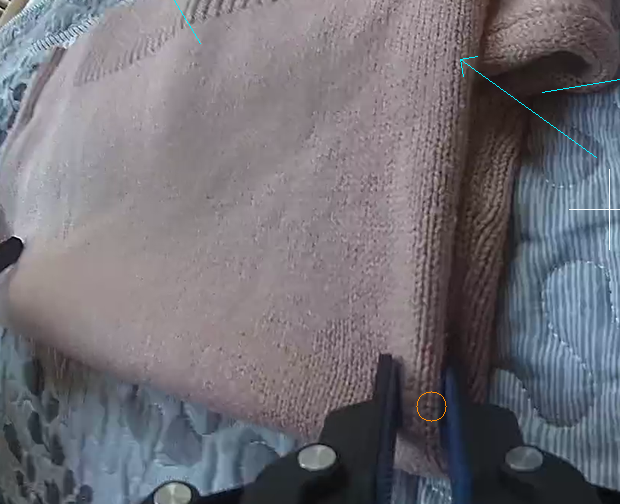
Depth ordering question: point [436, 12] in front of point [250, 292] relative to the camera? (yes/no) Yes
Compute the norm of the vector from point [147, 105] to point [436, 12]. Close to 16.9 cm.
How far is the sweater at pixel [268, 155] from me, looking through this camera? It's roughly 17.7 cm from the lens.
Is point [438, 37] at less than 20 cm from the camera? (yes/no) Yes
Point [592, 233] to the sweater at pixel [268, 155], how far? My estimate is 12.0 cm.
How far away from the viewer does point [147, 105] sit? Looks like 23.7 cm.
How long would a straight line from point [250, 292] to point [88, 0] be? Around 49.6 cm, point to point.
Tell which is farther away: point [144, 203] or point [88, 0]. I think point [88, 0].
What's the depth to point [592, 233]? It's 10.3 cm away.
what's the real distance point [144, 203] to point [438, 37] Roughly 16.5 cm in a straight line.
